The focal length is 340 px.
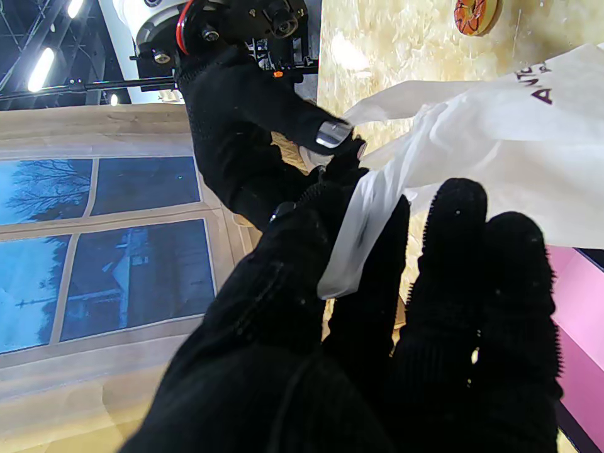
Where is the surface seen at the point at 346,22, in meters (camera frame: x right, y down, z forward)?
(0.086, -0.383, 0.646)

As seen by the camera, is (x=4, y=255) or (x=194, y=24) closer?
(x=194, y=24)

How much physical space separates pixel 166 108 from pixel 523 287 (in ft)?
3.841

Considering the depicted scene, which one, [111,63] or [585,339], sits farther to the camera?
[111,63]

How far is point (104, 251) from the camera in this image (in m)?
0.628

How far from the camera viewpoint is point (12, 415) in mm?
419

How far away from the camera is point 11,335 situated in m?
0.493

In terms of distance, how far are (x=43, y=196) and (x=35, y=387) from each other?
17.85 inches

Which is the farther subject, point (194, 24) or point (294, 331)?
point (194, 24)

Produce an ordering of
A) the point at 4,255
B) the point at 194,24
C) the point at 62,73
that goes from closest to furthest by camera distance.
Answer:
the point at 194,24 < the point at 4,255 < the point at 62,73

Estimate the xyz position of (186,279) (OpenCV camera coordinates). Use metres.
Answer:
(-0.195, 0.091, 0.594)

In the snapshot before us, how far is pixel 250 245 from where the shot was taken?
0.663m

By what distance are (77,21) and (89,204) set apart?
4832 millimetres

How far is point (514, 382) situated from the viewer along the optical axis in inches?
3.40

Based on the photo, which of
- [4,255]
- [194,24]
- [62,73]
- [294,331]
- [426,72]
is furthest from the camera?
[62,73]

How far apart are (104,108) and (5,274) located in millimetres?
667

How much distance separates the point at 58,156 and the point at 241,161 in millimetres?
865

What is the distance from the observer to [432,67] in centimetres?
42.8

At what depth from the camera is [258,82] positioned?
18.7 centimetres

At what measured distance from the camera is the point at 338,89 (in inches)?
28.79

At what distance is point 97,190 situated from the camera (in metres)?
0.788

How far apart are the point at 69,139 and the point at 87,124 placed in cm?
8.4

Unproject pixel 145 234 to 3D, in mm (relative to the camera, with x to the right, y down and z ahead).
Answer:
(-298, 15, 671)
